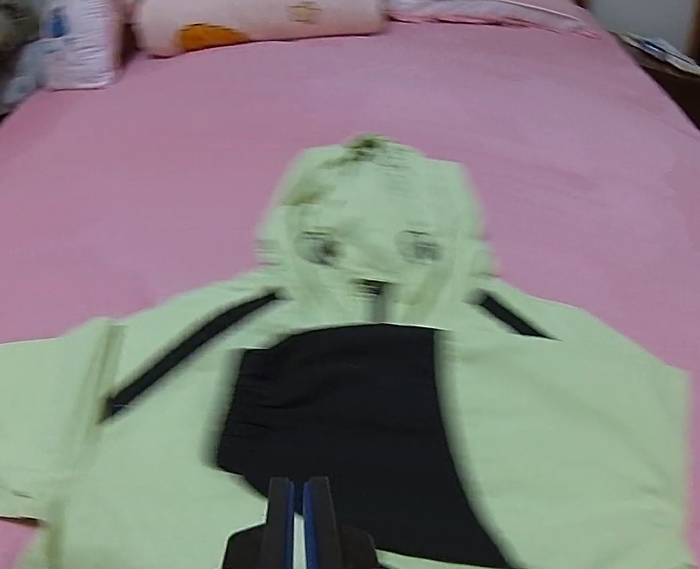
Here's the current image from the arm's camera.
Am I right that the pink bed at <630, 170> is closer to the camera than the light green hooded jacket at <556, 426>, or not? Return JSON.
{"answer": false}
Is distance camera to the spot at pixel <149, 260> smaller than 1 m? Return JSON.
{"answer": true}
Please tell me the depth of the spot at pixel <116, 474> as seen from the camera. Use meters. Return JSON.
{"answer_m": 0.31}
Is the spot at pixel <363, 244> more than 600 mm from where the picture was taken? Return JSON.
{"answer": false}
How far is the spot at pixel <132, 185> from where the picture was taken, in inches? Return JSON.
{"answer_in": 25}
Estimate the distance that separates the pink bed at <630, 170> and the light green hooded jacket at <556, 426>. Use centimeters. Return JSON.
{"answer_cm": 49}
